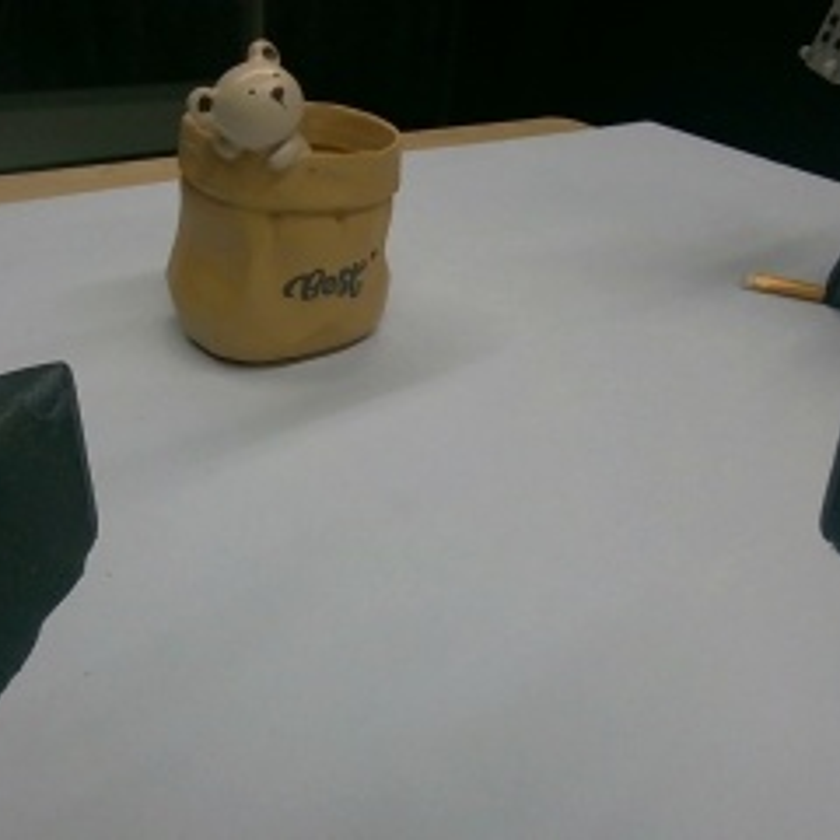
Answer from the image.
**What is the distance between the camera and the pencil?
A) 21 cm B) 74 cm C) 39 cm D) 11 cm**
C

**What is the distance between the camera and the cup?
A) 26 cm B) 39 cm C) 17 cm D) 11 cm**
A

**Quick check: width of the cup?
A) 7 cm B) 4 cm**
A

